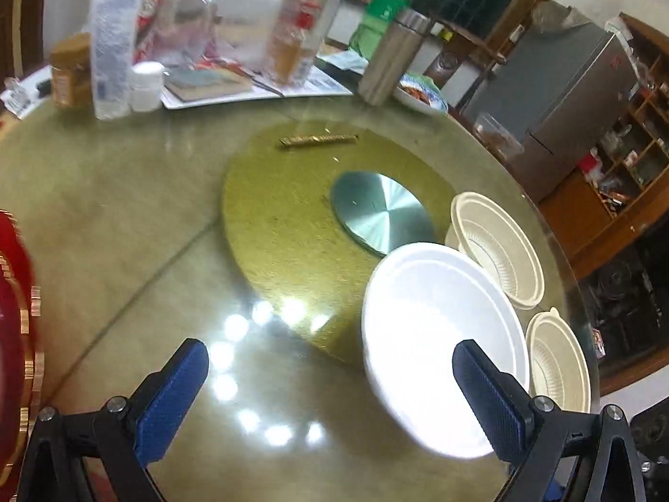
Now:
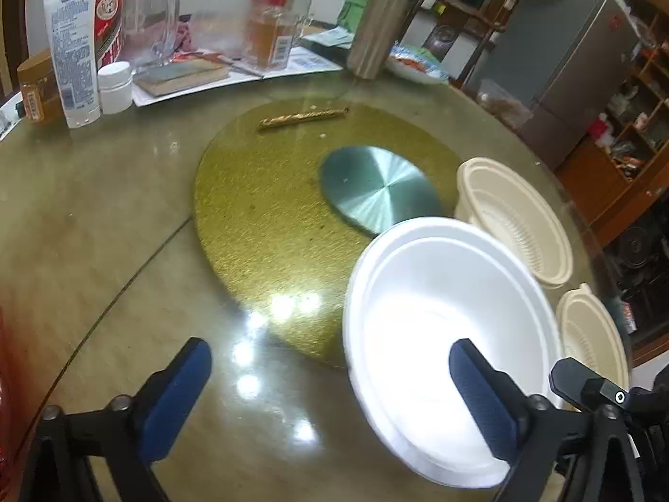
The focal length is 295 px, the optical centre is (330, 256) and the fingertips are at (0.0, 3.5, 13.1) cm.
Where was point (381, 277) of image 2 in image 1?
[388, 288]
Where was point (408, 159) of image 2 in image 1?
[407, 187]
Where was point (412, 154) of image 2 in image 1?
[411, 182]
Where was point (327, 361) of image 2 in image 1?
[334, 355]
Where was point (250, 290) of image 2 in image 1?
[273, 291]
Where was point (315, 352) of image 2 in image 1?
[324, 347]
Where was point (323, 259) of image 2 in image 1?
[333, 270]
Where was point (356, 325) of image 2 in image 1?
[371, 326]
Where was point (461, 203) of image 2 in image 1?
[451, 231]
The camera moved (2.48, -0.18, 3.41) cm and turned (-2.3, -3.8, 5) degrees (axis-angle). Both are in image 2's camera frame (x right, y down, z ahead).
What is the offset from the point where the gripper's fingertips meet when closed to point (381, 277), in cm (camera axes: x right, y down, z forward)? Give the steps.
Same point in image 1: (388, 288)
Lens distortion: small
With the camera's turn undone = (388, 288) rotated by (2.3, 3.8, -5) degrees = (410, 270)
Disparity in x = 410 - 381 = 29 px
Pixels from centre = 410 - 330 = 80 px
Depth = (focal length * move right - pixels from centre * move ahead) / disparity = (295 * 2.48 - 80 * 3.41) / 29 = (731.6 - 272.8) / 29 = 458.8 / 29 = 15.8 cm
Right of the camera = (x - centre x) * depth / focal length = (381 - 330) * 15.8 / 295 = 2.7 cm
Down from the camera = (y - centre y) * depth / focal length = (277 - 256) * 15.8 / 295 = 1.1 cm
Offset = (right, down, depth) - fingertips = (2.7, 1.1, 15.8) - (0.0, 3.5, 13.1) = (2.7, -2.4, 2.7) cm
Is that point where the fingertips would close? no
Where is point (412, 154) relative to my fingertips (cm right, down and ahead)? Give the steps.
Same point in image 1: (411, 182)
Lens distortion: too large to triangulate
Depth ≈ 32.1 cm
Right of the camera ≈ 9.6 cm
Down from the camera ≈ -11.9 cm
Offset = (right, down, depth) - fingertips = (9.6, -11.9, 32.1) - (0.0, 3.5, 13.1) = (9.6, -15.4, 19.0) cm
Is that point where the fingertips would close? no
